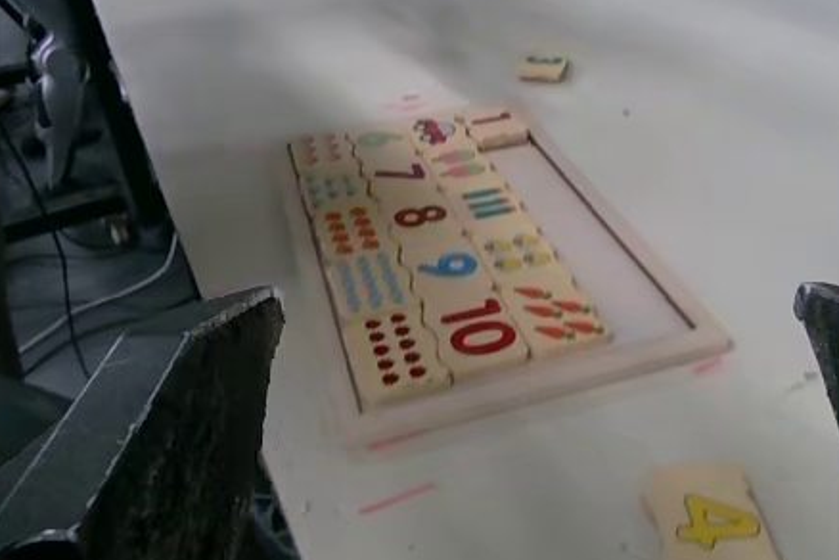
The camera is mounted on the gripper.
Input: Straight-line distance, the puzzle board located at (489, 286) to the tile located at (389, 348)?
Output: 45 millimeters.
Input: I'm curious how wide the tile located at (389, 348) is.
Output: 28 millimeters.
